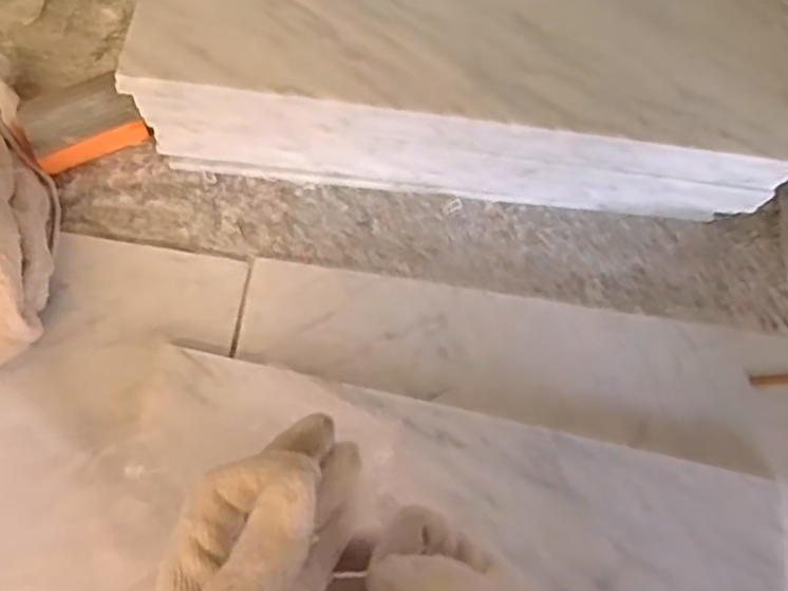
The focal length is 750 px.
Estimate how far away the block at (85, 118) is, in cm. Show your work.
Edge pixels: (28, 141), (134, 103)
Actual size: about 9.6 cm
Size in pixels = sqrt((134 - 28)^2 + (141 - 103)^2) = 113 px
Depth = focal length * actual size / size in pixels = 750 * 9.6 / 113 = 63.7 cm
